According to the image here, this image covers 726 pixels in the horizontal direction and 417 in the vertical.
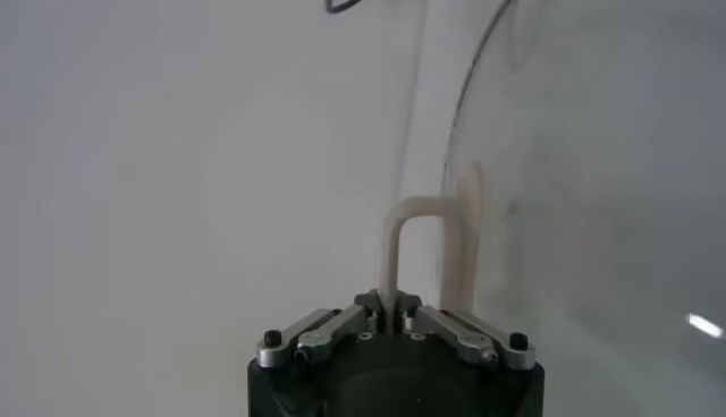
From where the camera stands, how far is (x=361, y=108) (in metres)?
0.451

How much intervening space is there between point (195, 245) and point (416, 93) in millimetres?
348

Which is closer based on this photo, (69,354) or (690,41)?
(690,41)

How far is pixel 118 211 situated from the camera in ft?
1.528

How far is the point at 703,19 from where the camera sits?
128 millimetres

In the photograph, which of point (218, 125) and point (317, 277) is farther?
point (317, 277)

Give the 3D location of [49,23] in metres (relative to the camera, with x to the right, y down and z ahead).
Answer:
(-0.323, -0.191, 0.379)

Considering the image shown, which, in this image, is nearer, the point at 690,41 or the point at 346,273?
the point at 690,41

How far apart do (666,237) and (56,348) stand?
0.696 metres

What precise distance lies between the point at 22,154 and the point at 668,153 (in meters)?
0.582

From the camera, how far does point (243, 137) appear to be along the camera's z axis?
1.472 ft

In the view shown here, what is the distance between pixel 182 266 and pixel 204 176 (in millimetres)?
138

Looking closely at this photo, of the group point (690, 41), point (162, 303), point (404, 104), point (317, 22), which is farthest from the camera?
point (162, 303)

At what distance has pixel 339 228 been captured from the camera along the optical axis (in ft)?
1.680

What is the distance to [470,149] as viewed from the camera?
0.994ft

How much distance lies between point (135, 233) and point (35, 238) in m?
0.115

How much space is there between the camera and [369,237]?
52.3 cm

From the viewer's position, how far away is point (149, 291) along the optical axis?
1.696 feet

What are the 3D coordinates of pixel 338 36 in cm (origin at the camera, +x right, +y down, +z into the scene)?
(-2.9, -19.4, 41.7)

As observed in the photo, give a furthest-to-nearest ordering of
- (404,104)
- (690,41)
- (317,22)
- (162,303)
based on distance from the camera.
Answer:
(162,303) → (404,104) → (317,22) → (690,41)

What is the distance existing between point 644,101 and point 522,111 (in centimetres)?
8.8

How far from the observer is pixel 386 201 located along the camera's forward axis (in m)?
0.503

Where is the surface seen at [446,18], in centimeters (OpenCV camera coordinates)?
(8.2, -19.1, 37.2)
